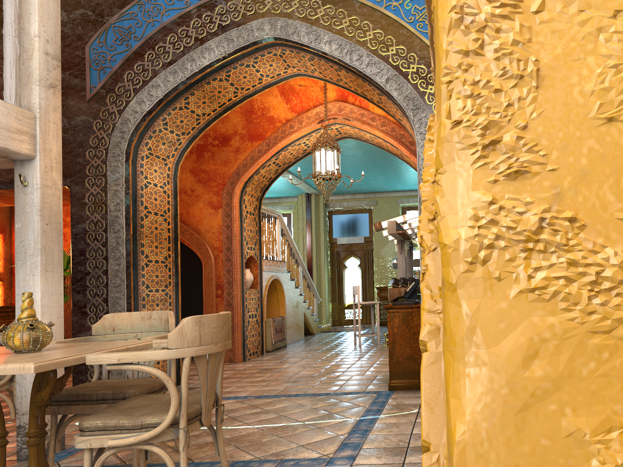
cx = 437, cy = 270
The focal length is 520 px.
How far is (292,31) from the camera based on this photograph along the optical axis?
20.7 ft

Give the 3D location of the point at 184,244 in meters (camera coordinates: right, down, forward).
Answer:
(-5.11, -0.52, 10.48)

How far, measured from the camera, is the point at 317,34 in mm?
6290

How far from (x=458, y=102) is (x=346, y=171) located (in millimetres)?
14068

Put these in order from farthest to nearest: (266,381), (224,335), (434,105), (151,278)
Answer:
(266,381) → (151,278) → (434,105) → (224,335)

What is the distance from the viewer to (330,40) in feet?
20.6

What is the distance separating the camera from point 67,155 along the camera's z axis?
6478mm

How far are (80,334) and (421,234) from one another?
23.9ft

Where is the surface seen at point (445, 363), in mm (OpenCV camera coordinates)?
(9, 85, 469)

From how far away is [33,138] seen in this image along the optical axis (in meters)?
4.25

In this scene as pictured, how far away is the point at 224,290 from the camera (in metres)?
9.59

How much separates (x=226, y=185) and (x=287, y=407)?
5.53 m

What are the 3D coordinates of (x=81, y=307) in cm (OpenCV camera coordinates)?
(-440, 46, 642)

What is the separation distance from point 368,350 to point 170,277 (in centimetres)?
426

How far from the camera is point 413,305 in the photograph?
628cm

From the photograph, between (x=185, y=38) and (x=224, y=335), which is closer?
(x=224, y=335)

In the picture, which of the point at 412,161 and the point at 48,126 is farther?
the point at 412,161

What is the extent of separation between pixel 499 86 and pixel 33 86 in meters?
5.33

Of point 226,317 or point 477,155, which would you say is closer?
point 477,155

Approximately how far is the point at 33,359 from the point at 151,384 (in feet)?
3.90

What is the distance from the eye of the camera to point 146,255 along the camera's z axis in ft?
22.1

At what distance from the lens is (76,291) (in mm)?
6430

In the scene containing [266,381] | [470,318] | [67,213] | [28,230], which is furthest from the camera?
[67,213]
